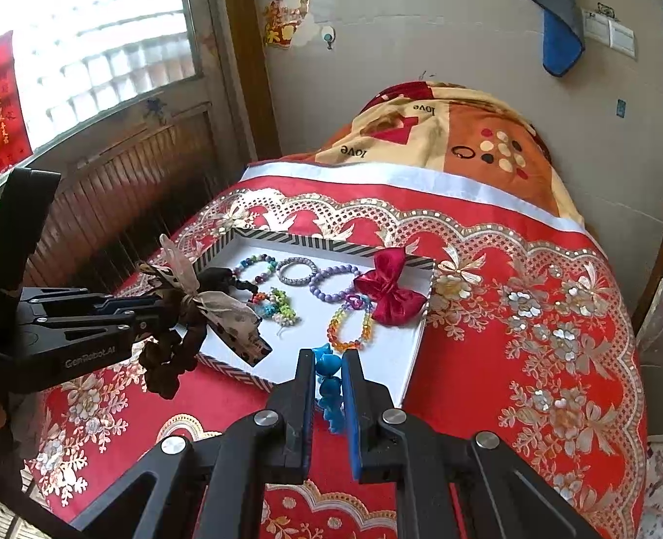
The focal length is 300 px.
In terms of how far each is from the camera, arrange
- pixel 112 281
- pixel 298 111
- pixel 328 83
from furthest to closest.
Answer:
1. pixel 298 111
2. pixel 328 83
3. pixel 112 281

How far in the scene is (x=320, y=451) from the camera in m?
0.240

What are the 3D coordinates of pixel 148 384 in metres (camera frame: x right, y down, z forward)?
(-0.138, 0.086, 0.185)

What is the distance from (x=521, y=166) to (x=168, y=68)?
0.825 metres

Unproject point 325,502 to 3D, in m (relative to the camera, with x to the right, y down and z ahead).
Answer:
(-0.004, 0.200, 0.203)

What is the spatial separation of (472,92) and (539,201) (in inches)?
13.05

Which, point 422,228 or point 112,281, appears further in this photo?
point 112,281

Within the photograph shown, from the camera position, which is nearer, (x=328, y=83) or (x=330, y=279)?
(x=330, y=279)

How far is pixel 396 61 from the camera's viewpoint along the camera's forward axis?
0.629 metres

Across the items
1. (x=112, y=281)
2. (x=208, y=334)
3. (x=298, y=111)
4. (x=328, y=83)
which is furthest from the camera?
(x=298, y=111)

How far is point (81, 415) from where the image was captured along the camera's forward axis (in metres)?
0.259

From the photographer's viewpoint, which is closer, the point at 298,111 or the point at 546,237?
the point at 546,237

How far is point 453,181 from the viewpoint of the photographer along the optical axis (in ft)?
1.546

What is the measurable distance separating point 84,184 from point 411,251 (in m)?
0.632

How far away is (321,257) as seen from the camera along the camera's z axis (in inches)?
17.68

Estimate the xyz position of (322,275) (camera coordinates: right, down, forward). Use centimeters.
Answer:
(-1.3, 0.9, 41.7)

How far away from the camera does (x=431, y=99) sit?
633mm

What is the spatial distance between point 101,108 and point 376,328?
665 millimetres

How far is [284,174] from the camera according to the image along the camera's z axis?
23.28 inches

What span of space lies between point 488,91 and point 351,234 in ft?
1.750

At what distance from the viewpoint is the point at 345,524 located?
0.608 feet

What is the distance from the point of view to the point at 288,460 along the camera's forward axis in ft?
0.212

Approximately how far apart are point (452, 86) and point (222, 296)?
0.720 metres
